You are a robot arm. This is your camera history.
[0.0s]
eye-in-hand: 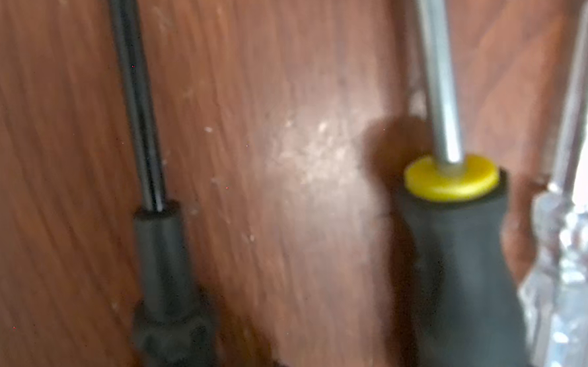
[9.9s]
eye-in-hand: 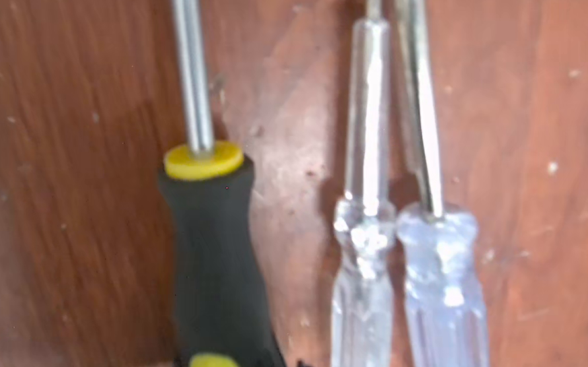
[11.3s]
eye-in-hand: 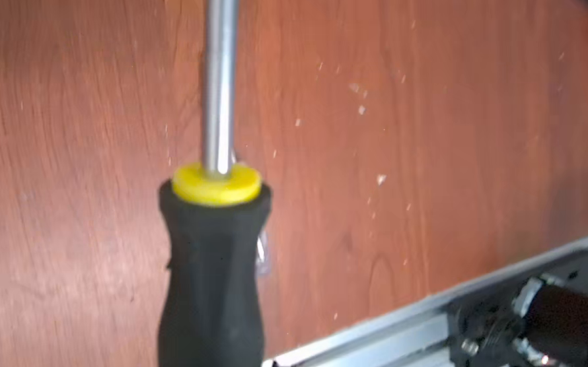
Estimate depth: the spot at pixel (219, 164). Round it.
~3 inches

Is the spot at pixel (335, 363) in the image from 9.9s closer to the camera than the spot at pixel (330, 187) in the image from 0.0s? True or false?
false

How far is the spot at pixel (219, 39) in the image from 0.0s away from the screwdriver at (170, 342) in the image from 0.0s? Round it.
~2 inches

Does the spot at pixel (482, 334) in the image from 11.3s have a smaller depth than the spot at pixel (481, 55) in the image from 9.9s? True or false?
false

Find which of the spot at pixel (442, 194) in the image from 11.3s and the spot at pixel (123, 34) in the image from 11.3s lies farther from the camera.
the spot at pixel (442, 194) in the image from 11.3s

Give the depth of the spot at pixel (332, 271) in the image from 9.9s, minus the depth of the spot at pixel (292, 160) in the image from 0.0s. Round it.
1 inch

